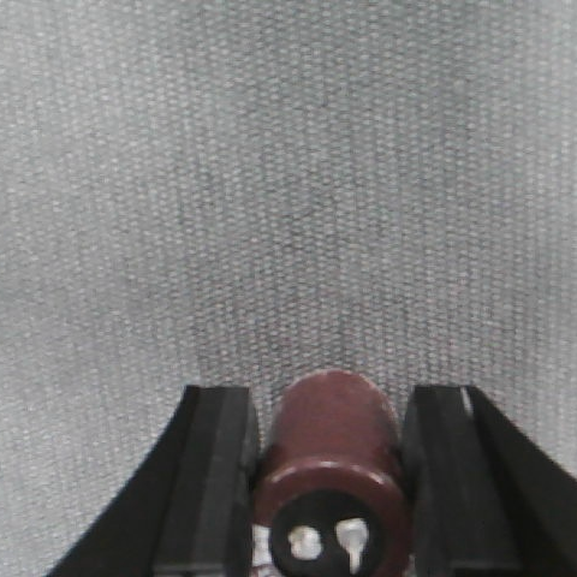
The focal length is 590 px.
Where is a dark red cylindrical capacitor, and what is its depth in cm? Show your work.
Location: (328, 499)
Edge pixels: (260, 473), (400, 473)
Span in the image = 400 - 260 = 140 px
Physical span ≈ 2.2 cm
Distance = focal length * physical span / span in the image = 590 * 2.2 / 140 = 9.3 cm
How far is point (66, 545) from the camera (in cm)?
14.8
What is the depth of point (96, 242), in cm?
13.1
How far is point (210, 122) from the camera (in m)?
0.12
